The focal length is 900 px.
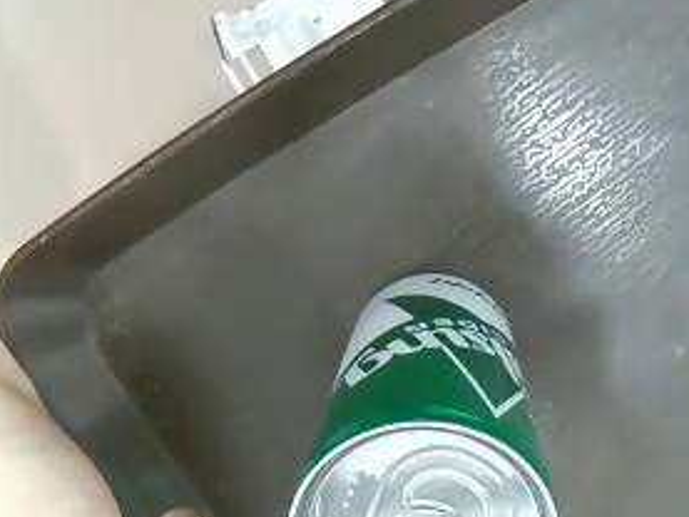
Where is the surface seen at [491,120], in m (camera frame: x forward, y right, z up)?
(0.285, 0.047, 0.045)

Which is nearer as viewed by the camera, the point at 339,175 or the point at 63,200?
the point at 339,175

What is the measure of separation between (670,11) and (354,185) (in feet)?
0.389

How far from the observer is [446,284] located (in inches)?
10.99

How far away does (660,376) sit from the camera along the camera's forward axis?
29.4 cm

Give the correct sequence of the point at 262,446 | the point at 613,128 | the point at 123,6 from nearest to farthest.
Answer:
the point at 613,128 < the point at 262,446 < the point at 123,6

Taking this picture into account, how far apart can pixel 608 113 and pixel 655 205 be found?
0.113ft

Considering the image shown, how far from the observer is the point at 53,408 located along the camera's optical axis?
0.277 meters

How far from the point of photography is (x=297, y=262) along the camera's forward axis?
0.301 m

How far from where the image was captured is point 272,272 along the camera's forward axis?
0.993 ft

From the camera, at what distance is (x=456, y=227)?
29.3cm

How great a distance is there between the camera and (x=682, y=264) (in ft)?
0.939

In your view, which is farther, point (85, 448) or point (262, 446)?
point (262, 446)

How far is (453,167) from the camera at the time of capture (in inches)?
11.40

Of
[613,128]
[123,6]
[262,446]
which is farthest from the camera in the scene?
[123,6]

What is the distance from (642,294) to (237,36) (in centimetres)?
27.7

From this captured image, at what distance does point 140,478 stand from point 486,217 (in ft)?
0.484

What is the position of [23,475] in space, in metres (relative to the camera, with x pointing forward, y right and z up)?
(0.243, -0.093, -0.060)

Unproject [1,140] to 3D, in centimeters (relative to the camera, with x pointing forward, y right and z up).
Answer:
(51.1, -20.6, 7.1)

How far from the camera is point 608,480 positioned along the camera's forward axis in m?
0.302

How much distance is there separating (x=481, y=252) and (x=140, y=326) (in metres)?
0.121

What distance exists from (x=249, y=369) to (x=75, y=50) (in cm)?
27.3

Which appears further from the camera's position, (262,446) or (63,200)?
(63,200)
